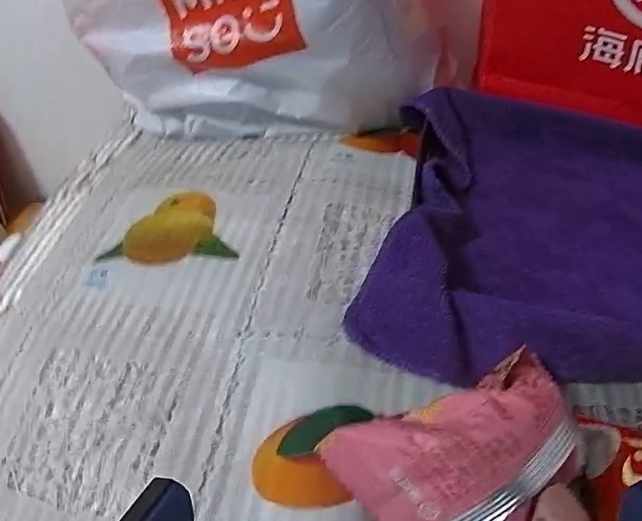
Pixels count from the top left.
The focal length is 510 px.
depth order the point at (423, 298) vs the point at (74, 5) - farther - The point at (74, 5)
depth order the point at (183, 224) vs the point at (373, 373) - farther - The point at (183, 224)
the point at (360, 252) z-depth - 11 inches
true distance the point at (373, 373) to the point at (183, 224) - 6 inches
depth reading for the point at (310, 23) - 11 inches
